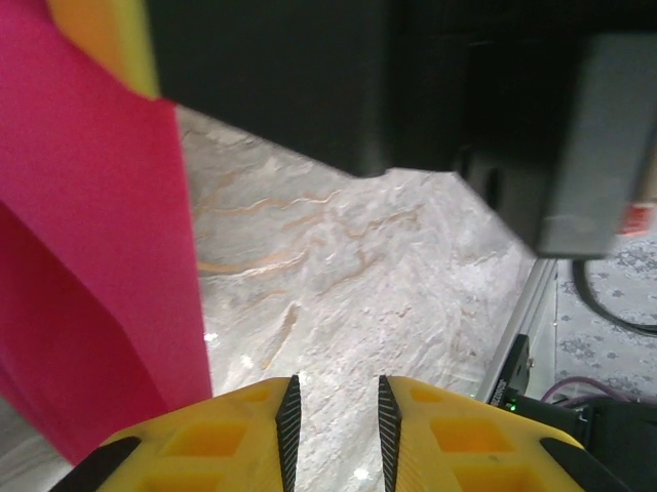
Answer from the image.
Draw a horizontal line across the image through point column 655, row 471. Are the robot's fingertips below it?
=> no
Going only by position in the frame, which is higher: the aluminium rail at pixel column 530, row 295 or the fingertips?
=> the aluminium rail at pixel column 530, row 295
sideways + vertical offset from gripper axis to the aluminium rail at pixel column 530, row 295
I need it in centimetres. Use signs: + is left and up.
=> -22.3, -18.0
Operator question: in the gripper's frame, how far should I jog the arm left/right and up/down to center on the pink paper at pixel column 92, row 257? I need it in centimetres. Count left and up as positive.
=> 5.3, 3.2
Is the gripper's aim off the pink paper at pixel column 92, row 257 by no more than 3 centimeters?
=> no
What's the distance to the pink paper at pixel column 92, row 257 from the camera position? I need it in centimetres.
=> 8.6
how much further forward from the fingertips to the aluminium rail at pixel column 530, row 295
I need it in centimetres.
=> 32.8
